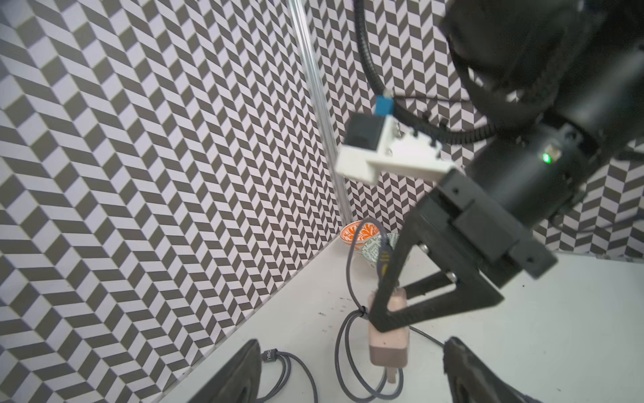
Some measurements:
**how about the surface at column 161, row 41, is it farther than 87 cm from the camera
Yes or no?**
no

**Report the point-to-point distance between the surface at column 301, row 187 and the surface at column 135, row 198.**
36.0 cm

**Estimate the distance between the camera and the surface at column 135, row 198.**
36.1 cm

**Compared to the surface at column 482, row 181, how much farther from the lens is the surface at column 287, row 249?**
48.4 cm

